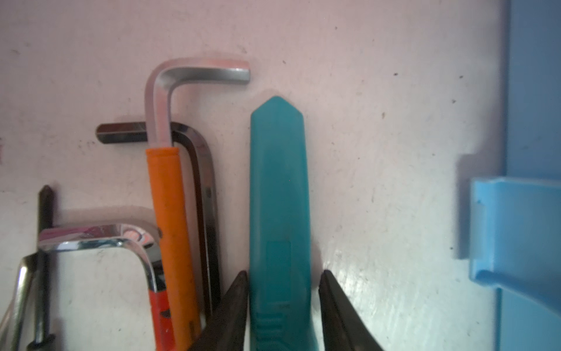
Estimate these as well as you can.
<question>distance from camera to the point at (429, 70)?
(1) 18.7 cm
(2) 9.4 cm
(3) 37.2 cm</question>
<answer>2</answer>
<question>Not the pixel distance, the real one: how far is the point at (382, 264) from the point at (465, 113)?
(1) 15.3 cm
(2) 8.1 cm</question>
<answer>2</answer>
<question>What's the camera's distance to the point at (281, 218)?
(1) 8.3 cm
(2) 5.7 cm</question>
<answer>1</answer>
